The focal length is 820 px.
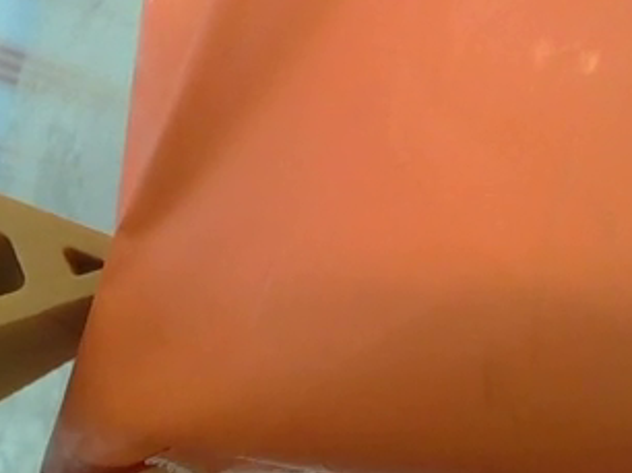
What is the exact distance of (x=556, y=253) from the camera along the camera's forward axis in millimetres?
64

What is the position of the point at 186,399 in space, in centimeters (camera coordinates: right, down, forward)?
(-1.5, 1.9, 9.4)

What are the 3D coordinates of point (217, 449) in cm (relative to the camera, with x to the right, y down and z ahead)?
(-1.1, 2.4, 9.1)

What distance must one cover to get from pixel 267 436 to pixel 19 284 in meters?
0.057

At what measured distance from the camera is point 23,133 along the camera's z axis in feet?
1.962

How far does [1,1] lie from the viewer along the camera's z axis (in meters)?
0.684

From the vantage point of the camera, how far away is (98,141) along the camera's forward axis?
0.431 m

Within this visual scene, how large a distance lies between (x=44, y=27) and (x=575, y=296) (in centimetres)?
62.8

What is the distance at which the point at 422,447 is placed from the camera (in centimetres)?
7.4

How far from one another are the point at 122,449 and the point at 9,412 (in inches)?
15.56

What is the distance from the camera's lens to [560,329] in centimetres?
6.3

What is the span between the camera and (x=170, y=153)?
0.106 metres

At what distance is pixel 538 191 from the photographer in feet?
0.216

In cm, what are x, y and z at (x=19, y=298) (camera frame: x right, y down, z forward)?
(-4.4, 0.9, 11.6)

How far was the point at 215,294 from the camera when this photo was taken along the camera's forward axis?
96 mm

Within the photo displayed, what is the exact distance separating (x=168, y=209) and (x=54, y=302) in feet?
0.086
